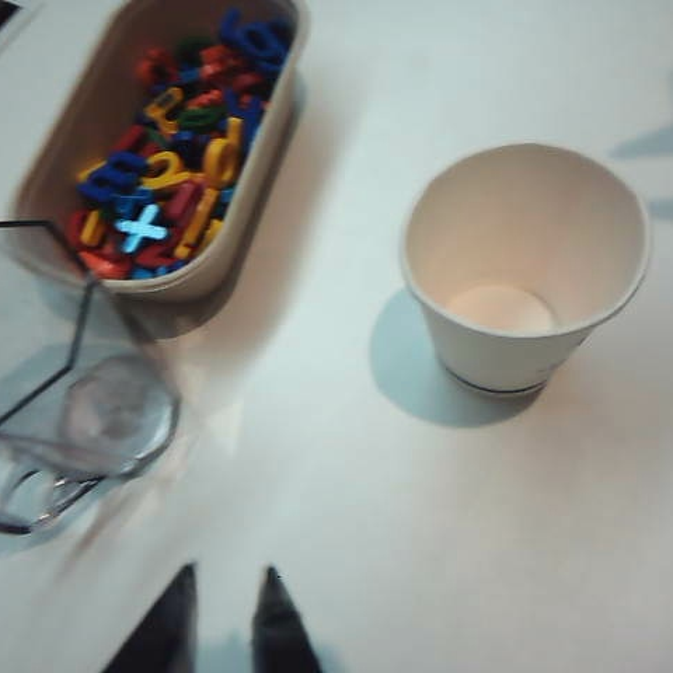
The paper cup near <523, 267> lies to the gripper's right.
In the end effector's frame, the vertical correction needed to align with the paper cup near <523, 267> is 0.023 m down.
